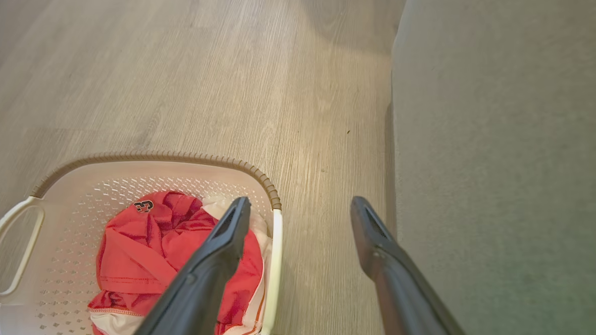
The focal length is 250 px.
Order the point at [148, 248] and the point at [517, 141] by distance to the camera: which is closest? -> point at [517, 141]
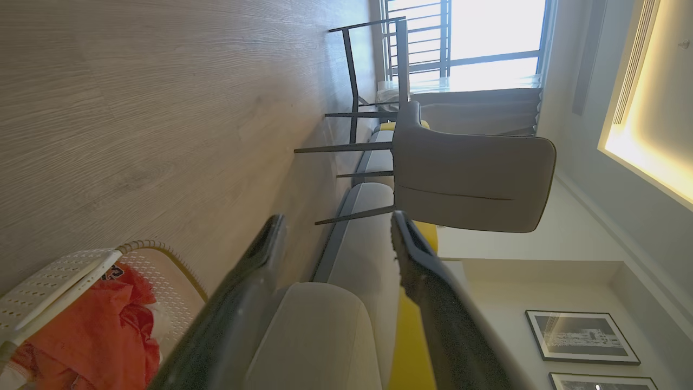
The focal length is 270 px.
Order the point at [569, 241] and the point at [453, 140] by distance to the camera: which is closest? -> point at [453, 140]
